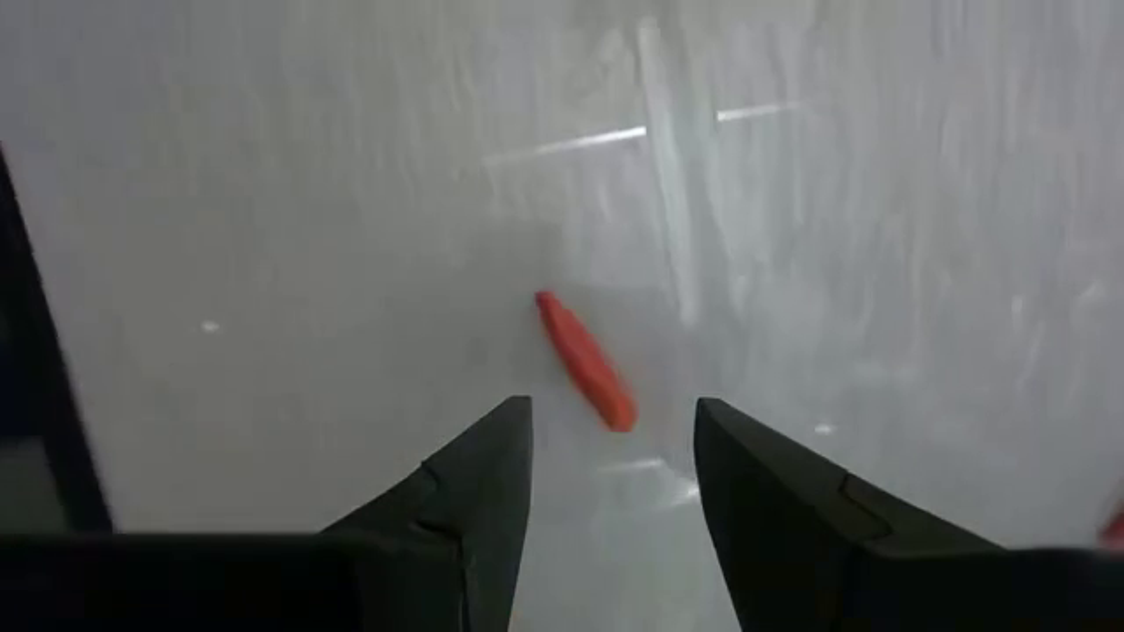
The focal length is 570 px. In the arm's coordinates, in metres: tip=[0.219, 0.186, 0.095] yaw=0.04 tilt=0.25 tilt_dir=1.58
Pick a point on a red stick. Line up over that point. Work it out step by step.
Red stick: pixel (583, 359)
Spot straight below the gripper: (591, 342)
Offset right in the picture ≈ -0.003 m
Offset up in the picture ≈ -0.005 m
Picture right, in the arm's axes = (cos(yaw), sin(yaw)) = (cos(0.04), sin(0.04)) = (0.999, 0.040)
Picture up, in the arm's axes = (-sin(yaw), cos(yaw)) = (-0.040, 0.999)
Move = offset right × picture right + offset up × picture up = -0.003 × (0.999, 0.040) + (-0.005) × (-0.040, 0.999) = (-0.003, -0.005) m
Goal = tip + move = (0.219, 0.186) + (-0.003, -0.005) = (0.216, 0.181) m
Length of the move = √((-0.003)² + (-0.005)²) = 0.006 m
Already lined up (within 0.02 m)? 0.006 < 0.02, so yes
